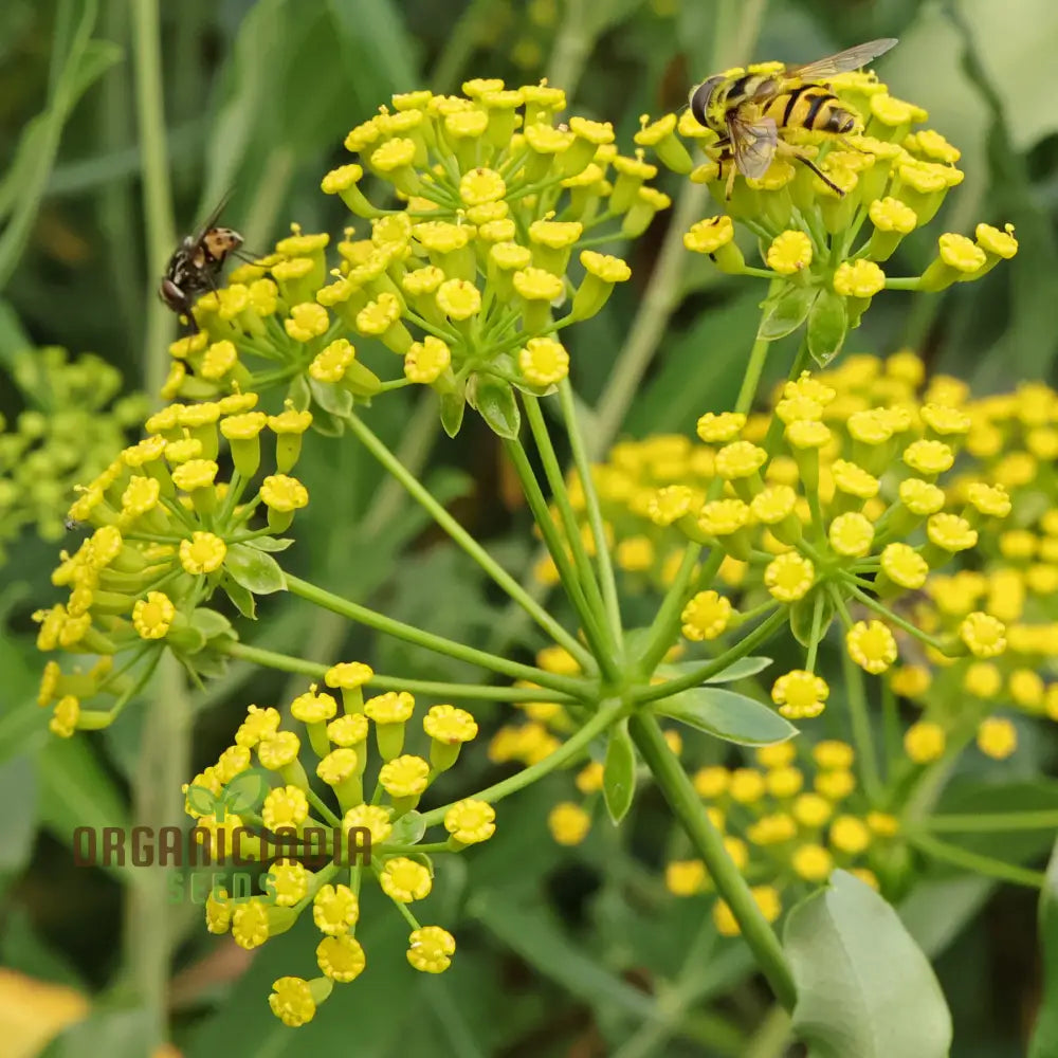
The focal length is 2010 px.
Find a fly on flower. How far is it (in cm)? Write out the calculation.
Pixel: (778, 109)
Endpoints: (716, 132), (894, 43)
Apparent span = √((894 - 716)² + (132 - 43)²) = 199 px
Real span ≈ 1.4 cm
Depth = focal length × real span / apparent span = 2010 × 1.4 / 199 = 14.1 cm
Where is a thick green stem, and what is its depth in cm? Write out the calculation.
Pixel: (398, 680)
Endpoints: (223, 649), (576, 699)
Apparent span = √((576 - 223)² + (699 - 649)²) = 357 px
Real span ≈ 2.3 cm
Depth = focal length × real span / apparent span = 2010 × 2.3 / 357 = 12.9 cm
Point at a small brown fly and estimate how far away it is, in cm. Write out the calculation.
Pixel: (198, 266)
Endpoints: (172, 310), (226, 196)
Apparent span = √((226 - 172)² + (310 - 196)²) = 126 px
Real span ≈ 1.0 cm
Depth = focal length × real span / apparent span = 2010 × 1.0 / 126 = 16.0 cm
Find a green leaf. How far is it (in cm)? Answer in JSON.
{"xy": [727, 716], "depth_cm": 13.0}
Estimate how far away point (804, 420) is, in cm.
12.5
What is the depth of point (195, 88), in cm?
23.7
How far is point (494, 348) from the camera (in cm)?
12.8
